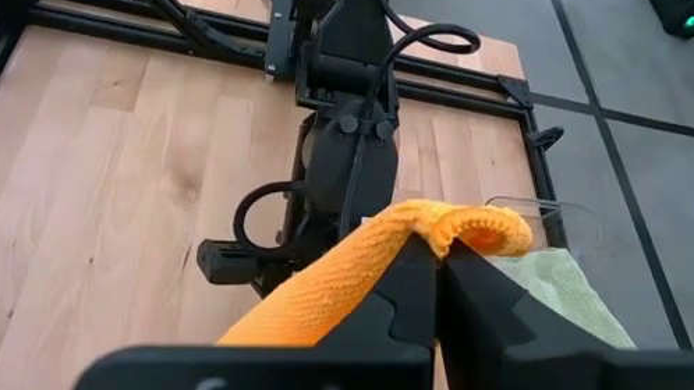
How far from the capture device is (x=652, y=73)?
262.5cm

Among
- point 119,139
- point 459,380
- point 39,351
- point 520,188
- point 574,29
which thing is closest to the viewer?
point 459,380

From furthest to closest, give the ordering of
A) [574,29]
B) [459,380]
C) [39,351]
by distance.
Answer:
[574,29] → [39,351] → [459,380]

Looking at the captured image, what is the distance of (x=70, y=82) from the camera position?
56.2cm

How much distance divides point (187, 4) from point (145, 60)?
120mm

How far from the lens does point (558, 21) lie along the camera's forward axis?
2594mm

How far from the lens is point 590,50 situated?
2.536m

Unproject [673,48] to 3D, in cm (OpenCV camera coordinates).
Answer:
(220.6, -99.2, 283.5)

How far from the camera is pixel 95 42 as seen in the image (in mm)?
598

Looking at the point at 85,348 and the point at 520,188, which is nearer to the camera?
the point at 85,348

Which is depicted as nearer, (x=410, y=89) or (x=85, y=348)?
(x=85, y=348)

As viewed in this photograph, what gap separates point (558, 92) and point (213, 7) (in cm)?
206.7

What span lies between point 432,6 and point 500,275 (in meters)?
2.460

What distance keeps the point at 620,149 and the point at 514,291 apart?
2532 millimetres

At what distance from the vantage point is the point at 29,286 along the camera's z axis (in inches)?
17.76

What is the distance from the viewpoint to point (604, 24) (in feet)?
8.949

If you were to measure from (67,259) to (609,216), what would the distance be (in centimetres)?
206.5

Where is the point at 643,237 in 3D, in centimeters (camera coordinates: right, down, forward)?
(133.7, 19.3, 193.1)

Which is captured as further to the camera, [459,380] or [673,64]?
[673,64]

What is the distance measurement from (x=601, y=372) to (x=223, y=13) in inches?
28.61

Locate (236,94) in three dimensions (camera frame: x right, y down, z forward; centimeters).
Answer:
(-14.7, -13.6, 61.7)

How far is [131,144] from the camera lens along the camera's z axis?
0.545 metres

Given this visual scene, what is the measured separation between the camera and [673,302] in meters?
1.791
